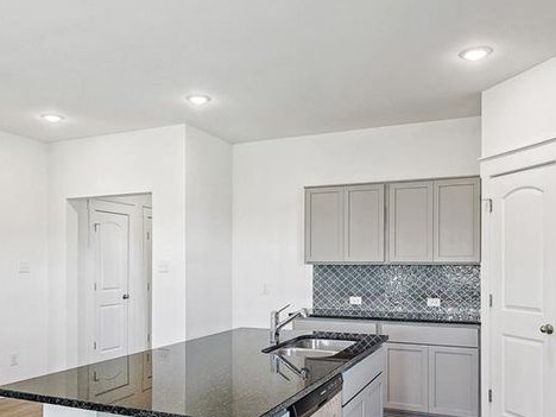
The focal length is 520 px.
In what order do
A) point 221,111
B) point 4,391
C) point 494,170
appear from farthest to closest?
point 221,111, point 494,170, point 4,391

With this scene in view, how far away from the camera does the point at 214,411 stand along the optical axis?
156 cm

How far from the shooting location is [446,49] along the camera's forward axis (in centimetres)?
339

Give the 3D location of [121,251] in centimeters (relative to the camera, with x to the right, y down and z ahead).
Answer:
(-187, 53, 624)

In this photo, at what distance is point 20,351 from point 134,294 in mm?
1490

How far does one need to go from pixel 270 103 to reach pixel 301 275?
180cm

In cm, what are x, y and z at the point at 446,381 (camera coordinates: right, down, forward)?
(139, 143, 417)

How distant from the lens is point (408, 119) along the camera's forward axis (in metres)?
4.90

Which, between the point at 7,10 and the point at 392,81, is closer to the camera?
the point at 7,10

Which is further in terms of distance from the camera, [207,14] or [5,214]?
[5,214]

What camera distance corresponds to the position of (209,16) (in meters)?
2.97

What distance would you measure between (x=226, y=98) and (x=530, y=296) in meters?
2.73

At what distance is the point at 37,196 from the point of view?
5614 millimetres

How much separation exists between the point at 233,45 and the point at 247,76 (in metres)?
0.53

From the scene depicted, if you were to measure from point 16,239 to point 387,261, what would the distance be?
3712 mm

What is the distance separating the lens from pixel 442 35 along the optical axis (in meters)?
3.19

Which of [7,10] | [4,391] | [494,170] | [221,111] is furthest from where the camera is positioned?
[221,111]

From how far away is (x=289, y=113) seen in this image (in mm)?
4756

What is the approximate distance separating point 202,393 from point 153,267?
3376 millimetres

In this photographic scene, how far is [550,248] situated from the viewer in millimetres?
3368

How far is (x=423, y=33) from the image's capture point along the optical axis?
3180 millimetres

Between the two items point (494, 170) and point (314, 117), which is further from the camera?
point (314, 117)

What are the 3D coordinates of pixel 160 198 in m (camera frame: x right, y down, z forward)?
(-1.13, -0.08, 5.09)
